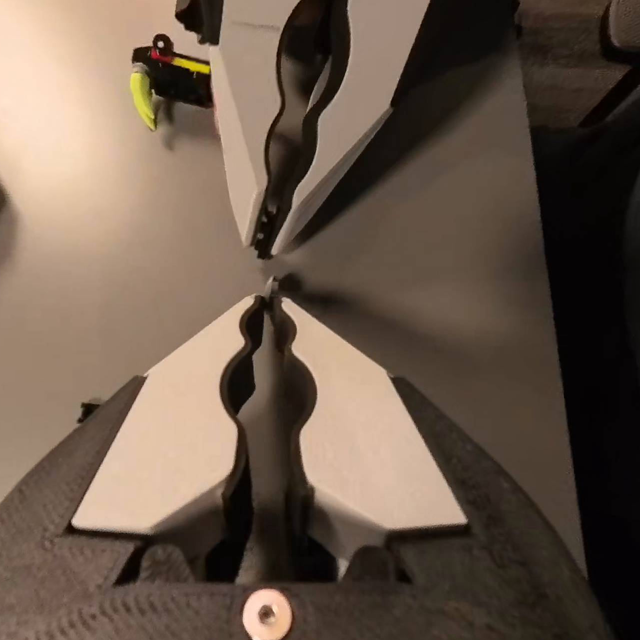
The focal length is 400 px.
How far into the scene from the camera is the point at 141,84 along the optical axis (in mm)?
169

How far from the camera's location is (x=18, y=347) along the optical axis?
0.141m

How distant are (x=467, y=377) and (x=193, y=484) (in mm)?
124

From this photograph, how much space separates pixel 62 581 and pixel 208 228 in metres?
0.141

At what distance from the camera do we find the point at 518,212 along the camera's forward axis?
7.52 inches

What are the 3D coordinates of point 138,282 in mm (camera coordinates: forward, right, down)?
(157, -75, -15)

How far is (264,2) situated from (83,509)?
0.141m

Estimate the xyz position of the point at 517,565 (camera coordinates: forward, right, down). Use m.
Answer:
(0.061, 0.029, 0.037)

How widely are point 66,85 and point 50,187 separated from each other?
0.185ft

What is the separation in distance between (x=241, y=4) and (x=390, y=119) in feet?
0.313

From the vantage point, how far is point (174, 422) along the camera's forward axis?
3.11 inches

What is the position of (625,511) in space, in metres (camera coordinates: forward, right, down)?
(0.221, 0.153, 0.099)

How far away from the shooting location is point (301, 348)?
0.106 metres

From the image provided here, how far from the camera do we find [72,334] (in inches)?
5.76

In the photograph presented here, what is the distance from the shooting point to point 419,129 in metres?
0.200

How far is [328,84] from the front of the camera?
0.148 metres

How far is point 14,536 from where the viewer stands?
55mm
